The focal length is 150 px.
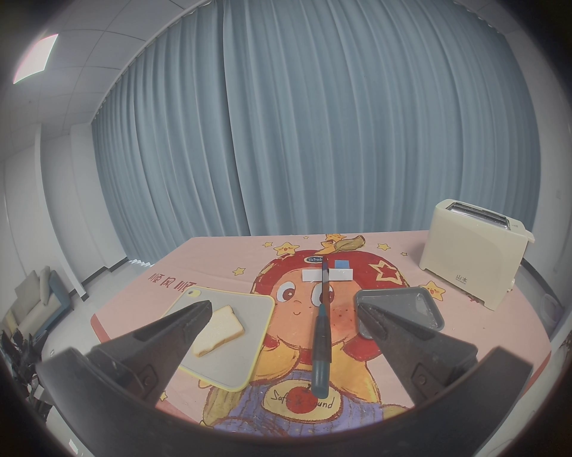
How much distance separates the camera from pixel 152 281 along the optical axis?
0.404 metres

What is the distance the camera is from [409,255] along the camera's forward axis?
0.359 meters

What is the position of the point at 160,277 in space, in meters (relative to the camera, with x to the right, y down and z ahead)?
(-0.426, 0.167, 0.425)

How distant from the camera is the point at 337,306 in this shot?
271 mm

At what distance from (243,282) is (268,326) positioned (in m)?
0.153

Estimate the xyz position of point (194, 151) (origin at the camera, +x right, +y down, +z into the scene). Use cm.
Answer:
(-72.9, -61.3, 105.3)

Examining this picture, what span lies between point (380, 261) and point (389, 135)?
0.831 meters

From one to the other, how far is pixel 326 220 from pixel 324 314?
35.40 inches

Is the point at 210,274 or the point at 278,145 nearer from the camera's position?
the point at 210,274

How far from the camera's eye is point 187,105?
0.899 metres

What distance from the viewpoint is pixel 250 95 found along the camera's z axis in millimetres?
810

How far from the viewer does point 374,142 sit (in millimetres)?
782

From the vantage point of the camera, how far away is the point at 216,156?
3.345ft

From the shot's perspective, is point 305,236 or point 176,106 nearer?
point 305,236

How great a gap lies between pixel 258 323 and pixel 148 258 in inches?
104.08

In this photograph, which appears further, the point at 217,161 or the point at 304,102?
the point at 217,161

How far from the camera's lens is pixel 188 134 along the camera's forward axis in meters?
1.000
